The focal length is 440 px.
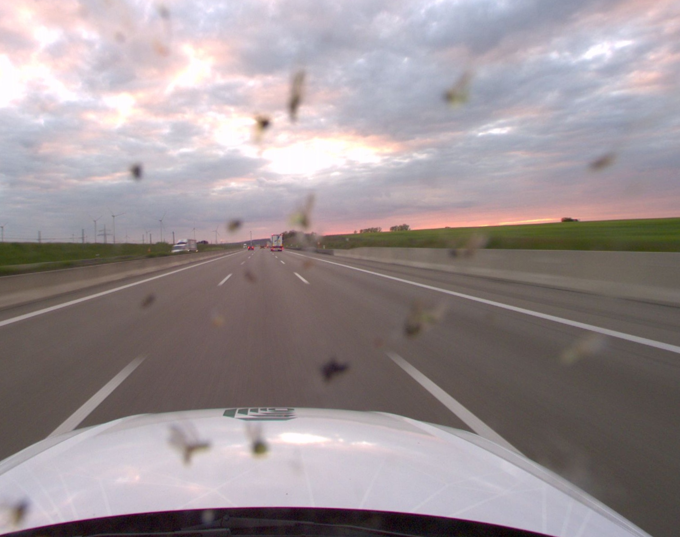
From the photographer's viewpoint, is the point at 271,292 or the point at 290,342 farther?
the point at 271,292

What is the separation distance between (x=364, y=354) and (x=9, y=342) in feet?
18.0

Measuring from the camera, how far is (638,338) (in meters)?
7.59

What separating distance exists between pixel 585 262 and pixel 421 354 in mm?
10054

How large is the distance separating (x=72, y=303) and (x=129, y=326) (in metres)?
4.26

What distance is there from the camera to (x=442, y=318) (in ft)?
30.3

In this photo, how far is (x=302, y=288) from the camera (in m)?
14.7

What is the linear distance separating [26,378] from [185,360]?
1.83 meters

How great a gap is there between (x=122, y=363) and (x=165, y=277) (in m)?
15.3

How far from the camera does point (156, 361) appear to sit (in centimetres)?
529

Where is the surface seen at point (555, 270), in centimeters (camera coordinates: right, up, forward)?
(654, 1, 1552)

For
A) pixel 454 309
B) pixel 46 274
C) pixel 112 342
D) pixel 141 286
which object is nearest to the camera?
pixel 112 342

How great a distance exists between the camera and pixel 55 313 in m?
8.87

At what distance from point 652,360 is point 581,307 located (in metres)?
4.71

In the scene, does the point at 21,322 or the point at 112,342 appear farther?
the point at 21,322

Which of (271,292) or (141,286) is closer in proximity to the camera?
(271,292)

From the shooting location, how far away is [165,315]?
8.74 m

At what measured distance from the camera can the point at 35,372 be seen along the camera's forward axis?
4659mm

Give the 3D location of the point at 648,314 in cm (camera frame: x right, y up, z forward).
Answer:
(571, -83, 981)

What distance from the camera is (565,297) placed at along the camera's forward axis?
1254 centimetres

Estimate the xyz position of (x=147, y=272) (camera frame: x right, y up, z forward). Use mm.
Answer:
(-10734, -236, 22568)

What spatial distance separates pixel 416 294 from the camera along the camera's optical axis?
13.1 m

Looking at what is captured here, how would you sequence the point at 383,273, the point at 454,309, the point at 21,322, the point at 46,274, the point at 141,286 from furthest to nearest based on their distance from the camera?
the point at 383,273
the point at 141,286
the point at 46,274
the point at 454,309
the point at 21,322
